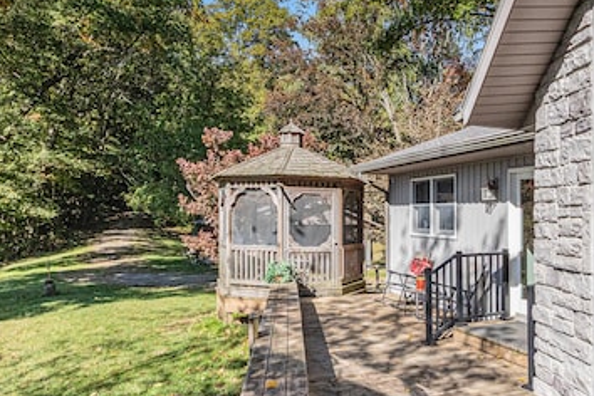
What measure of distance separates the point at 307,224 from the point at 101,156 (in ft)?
52.1

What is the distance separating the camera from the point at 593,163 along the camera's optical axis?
11.1ft

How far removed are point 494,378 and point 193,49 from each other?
72.7 feet

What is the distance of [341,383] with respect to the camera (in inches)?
198

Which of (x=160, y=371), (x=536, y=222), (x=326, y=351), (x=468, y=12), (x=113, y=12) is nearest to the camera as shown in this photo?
(x=536, y=222)

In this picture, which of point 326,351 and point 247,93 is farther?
point 247,93

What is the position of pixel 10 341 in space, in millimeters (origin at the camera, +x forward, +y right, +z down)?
(10396, -5249, 2748)

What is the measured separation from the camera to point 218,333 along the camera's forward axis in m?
9.93

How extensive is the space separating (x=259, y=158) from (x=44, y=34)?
10370 millimetres

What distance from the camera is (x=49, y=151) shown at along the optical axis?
17.2 metres

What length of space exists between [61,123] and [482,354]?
1737cm

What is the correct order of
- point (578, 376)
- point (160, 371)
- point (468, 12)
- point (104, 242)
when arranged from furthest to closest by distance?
point (104, 242) → point (468, 12) → point (160, 371) → point (578, 376)

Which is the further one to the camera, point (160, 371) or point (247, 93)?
point (247, 93)

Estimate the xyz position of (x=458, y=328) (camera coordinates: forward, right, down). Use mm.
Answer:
(6237, 2161, 1734)

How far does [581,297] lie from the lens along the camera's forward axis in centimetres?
350

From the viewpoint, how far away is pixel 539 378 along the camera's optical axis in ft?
13.4

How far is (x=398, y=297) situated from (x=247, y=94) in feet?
63.2

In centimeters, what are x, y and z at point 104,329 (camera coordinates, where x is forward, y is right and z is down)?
(1057, -368, 264)

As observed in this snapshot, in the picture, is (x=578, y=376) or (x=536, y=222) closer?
(x=578, y=376)

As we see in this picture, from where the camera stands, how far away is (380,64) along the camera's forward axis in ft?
72.5

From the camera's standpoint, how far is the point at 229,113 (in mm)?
25024

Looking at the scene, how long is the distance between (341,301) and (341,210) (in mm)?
2185

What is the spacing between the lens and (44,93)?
20.0 metres
